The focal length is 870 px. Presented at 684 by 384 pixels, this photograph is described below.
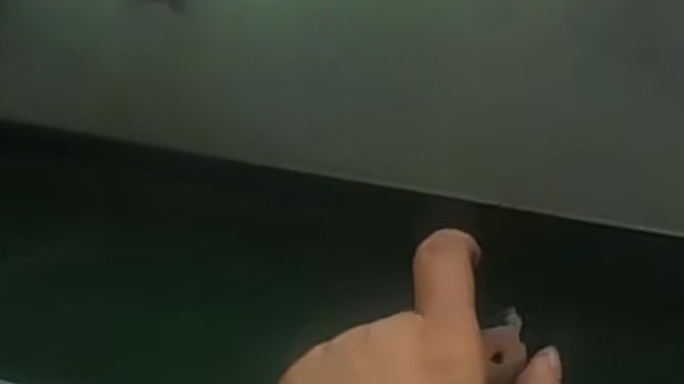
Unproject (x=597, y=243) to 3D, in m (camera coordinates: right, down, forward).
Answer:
(0.129, 0.027, 0.442)

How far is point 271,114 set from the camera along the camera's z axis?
386mm

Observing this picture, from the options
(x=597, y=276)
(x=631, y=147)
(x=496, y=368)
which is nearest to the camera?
(x=496, y=368)

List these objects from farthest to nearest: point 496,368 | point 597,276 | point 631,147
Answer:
1. point 597,276
2. point 631,147
3. point 496,368

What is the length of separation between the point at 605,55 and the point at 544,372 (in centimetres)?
14.5

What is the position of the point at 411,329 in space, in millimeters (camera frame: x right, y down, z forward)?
(24, 46, 291)

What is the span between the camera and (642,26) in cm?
37.6

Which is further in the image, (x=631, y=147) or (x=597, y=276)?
(x=597, y=276)

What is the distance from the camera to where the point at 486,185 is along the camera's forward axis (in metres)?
0.387

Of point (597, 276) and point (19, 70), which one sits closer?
point (19, 70)

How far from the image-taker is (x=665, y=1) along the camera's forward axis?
371mm

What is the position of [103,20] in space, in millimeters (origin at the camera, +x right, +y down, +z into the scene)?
(-106, -75, 397)

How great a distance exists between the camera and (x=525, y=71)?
388 millimetres

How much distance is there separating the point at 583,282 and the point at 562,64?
0.120m

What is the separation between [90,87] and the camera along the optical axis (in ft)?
1.293

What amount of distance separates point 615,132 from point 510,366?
0.120m

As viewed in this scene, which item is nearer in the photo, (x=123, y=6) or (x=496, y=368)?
(x=496, y=368)

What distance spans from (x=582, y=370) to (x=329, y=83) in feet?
0.645

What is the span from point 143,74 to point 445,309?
18.3cm

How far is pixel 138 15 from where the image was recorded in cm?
39.7

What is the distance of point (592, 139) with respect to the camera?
0.383 m

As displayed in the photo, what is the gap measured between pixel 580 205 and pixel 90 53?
22.7 centimetres

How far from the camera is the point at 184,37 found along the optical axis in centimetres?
39.6
